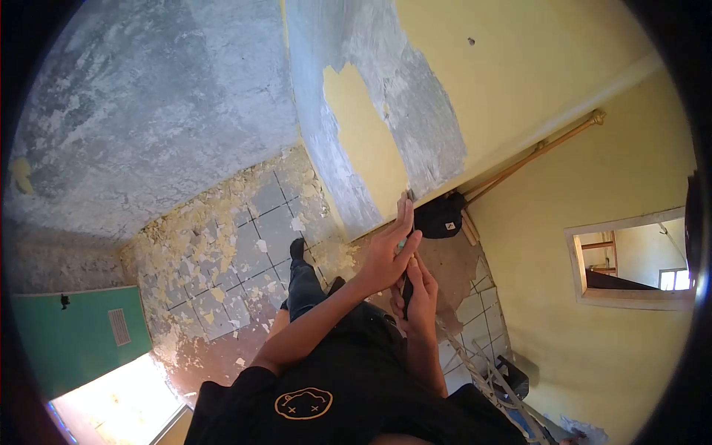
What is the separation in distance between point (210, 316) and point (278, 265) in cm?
70.5

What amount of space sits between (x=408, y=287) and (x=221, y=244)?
151.8cm

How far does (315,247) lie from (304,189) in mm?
417

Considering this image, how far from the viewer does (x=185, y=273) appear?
4.558 ft

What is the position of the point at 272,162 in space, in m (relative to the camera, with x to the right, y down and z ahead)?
(-0.583, -0.473, 1.539)

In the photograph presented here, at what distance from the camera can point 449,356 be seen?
150.0cm

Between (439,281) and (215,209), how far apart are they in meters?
1.73

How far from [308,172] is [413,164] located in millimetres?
1356

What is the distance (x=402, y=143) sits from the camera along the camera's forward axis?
313 mm

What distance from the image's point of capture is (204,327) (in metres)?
1.37

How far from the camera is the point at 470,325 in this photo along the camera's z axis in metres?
1.50

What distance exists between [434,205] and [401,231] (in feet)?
3.92

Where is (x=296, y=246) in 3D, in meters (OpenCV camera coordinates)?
(-0.374, 0.127, 1.492)

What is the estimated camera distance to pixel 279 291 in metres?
1.46

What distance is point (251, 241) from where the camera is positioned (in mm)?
1463

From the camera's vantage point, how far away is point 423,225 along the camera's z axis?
146.0cm

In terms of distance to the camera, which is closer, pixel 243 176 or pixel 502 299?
pixel 243 176

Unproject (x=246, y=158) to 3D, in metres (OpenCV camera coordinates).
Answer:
(-0.721, -0.466, 1.378)

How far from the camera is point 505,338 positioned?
4.946 feet
